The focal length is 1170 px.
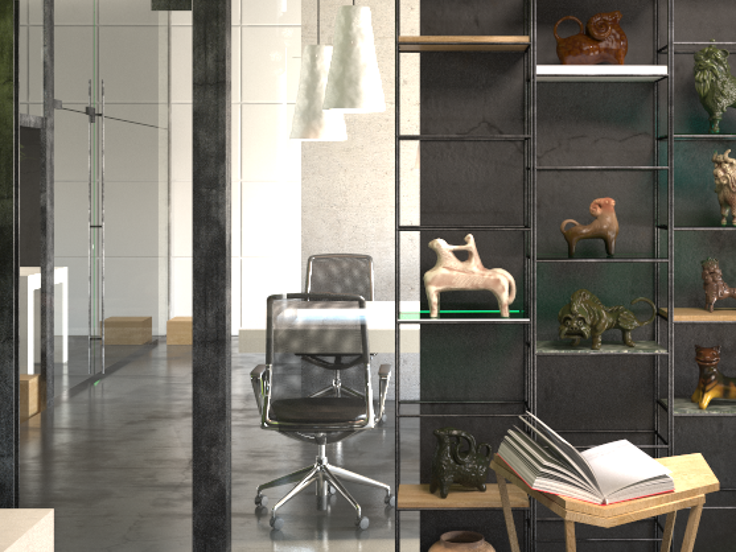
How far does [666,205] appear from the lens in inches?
174

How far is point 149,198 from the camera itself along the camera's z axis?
4.62 metres

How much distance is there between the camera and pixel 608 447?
13.3ft

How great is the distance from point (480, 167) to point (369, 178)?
0.44 meters

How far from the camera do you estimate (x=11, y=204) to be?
4.62 metres

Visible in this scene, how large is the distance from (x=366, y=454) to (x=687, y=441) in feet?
4.07

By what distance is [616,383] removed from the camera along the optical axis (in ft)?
14.7

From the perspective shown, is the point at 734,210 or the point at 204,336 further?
the point at 204,336

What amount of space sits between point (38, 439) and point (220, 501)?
751 mm

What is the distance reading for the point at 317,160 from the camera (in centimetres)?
455

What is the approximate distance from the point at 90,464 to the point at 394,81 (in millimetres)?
1909

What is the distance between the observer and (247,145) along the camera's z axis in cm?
456

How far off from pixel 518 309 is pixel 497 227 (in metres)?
0.33

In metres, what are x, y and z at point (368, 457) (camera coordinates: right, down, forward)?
(0.00, 0.70, 4.63)

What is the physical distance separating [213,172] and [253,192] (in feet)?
0.56

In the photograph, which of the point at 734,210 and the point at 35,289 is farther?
the point at 35,289

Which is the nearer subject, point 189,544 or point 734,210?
point 734,210

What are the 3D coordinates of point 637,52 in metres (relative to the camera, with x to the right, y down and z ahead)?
(1.03, -0.86, 4.38)

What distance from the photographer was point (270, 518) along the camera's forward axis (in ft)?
15.3

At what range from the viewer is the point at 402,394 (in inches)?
181

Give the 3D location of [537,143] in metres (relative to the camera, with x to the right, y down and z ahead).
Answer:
(0.65, -0.51, 4.43)
